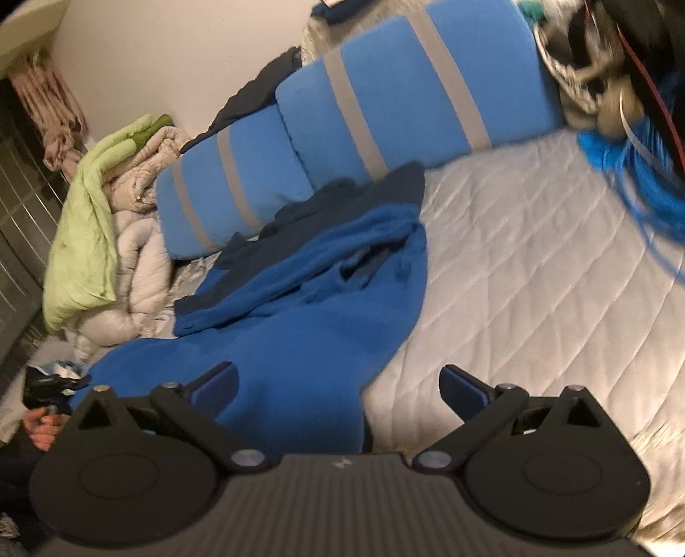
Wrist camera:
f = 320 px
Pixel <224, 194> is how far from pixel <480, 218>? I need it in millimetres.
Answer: 648 millimetres
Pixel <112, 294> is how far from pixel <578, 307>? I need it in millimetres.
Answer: 1008 millimetres
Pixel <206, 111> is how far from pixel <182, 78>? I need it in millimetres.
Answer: 188 millimetres
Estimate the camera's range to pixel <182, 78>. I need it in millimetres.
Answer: 944 millimetres
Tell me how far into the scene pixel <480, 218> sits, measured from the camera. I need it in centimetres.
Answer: 38.4 centimetres
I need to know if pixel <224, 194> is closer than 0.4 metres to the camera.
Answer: no
